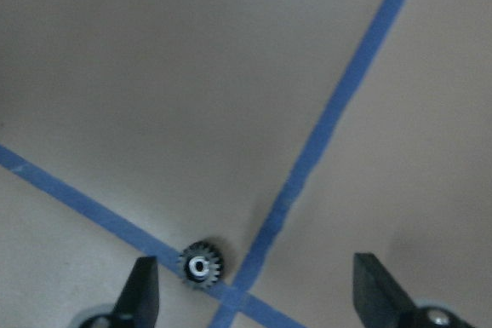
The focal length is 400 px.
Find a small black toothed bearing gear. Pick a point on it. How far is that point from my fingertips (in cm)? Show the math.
Where the fingertips would meet: pixel (253, 270), depth ~ 16.0 cm
Small black toothed bearing gear: pixel (201, 260), depth ~ 19.3 cm
Ahead = object depth - fingertip depth = 19.3 - 16.0 = 3.3 cm
Right of the fingertips ~ -2.3 cm
Down from the fingertips ~ 0.7 cm
Distance = sqrt(ahead**2 + right**2 + down**2) = sqrt(3.3**2 + (-2.3)**2 + 0.7**2) = 4.1 cm
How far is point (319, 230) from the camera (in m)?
0.19
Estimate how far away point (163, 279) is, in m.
0.20
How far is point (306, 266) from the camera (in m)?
0.19
